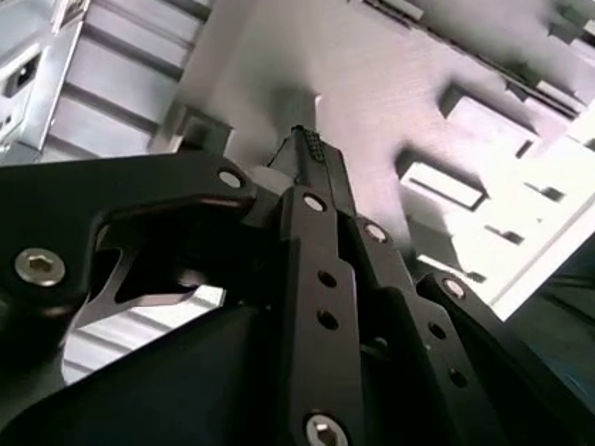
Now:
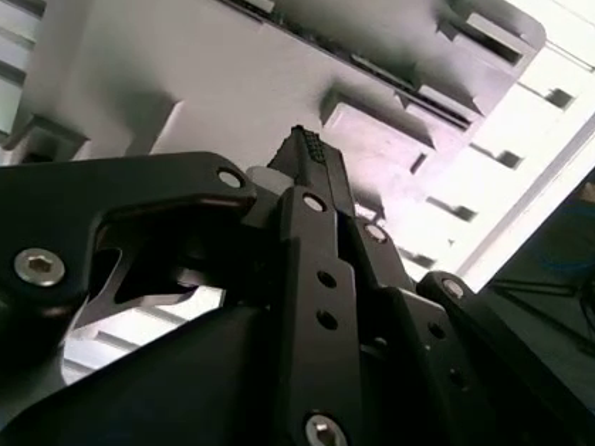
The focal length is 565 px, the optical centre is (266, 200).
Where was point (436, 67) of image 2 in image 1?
[545, 66]
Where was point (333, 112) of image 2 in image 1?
[455, 105]
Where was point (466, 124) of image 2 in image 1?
[574, 114]
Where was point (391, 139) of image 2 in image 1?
[502, 128]
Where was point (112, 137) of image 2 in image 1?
[257, 127]
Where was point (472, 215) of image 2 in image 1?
[560, 196]
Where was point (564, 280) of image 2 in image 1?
[586, 272]
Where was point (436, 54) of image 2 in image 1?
[546, 55]
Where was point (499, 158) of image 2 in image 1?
[587, 145]
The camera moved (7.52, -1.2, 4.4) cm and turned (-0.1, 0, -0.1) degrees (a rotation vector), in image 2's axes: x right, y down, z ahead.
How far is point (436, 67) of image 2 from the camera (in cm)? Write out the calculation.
Same point in image 1: (545, 66)
Lens distortion: small
Corrected for the turn = (545, 66) rotated by (0.1, 0, 0.1) degrees = (545, 65)
Shift in x = 545 - 436 = 109 px
Pixels from centre = 545 - 266 = 279 px
Depth = (focal length * move right - pixels from centre * move ahead) / shift = (565 * 7.52 - 279 * 4.4) / 109 = (4248.8 - 1227.6) / 109 = 3021.2 / 109 = 27.7 cm
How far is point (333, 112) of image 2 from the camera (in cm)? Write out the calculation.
Same point in image 1: (455, 105)
Lens distortion: small
Corrected for the turn = (455, 105) rotated by (0.1, 0, 0.1) degrees = (455, 104)
Shift in x = 455 - 333 = 122 px
Pixels from centre = 455 - 266 = 189 px
Depth = (focal length * move right - pixels from centre * move ahead) / shift = (565 * 7.52 - 189 * 4.4) / 122 = (4248.8 - 831.6) / 122 = 3417.2 / 122 = 28.0 cm
